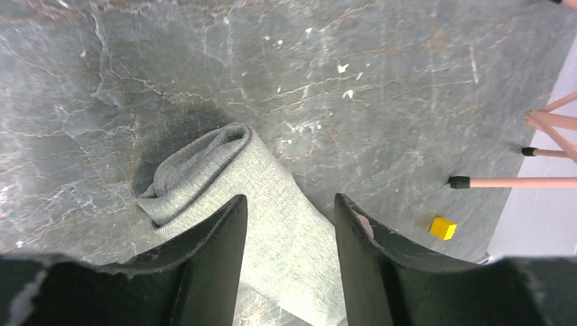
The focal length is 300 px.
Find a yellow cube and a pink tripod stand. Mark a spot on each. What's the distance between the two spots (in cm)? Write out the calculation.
Yellow cube: pixel (443, 227), depth ≈ 44.8 cm
Pink tripod stand: pixel (541, 119), depth ≈ 44.4 cm
Difference in the image plane ≈ 22.3 cm
Depth difference = 44.8 - 44.4 = 0.4 cm
Total distance = √(difference in the image plane² + depth difference²) = √(22.3² + 0.4²) = 22.3 cm
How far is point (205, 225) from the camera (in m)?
0.10
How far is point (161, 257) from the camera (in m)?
0.07
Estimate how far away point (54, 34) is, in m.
0.14
